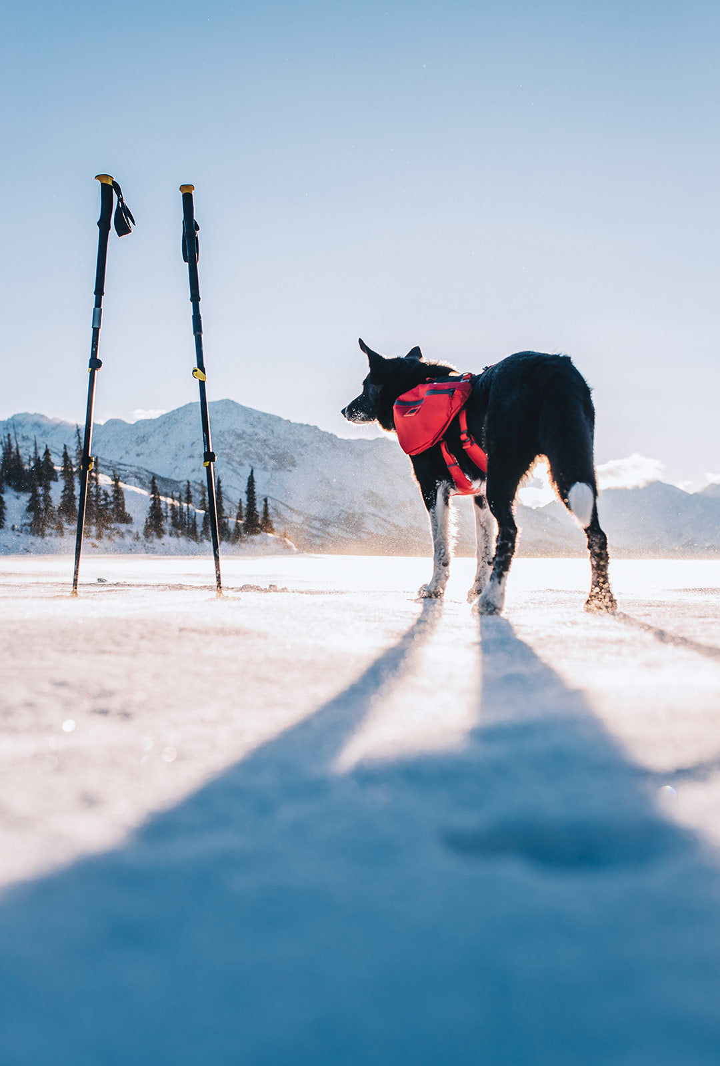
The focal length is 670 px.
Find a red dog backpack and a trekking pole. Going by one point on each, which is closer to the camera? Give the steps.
Red dog backpack: pixel (435, 422), depth ≈ 155.1 cm
Trekking pole: pixel (96, 362), depth ≈ 189.9 cm
Compare the depths: 155.1 < 189.9
Closer to the camera: red dog backpack
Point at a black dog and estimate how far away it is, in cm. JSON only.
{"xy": [511, 447], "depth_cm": 130.7}
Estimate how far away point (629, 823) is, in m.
0.487
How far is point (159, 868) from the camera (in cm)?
45.7
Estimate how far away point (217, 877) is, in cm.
45.3
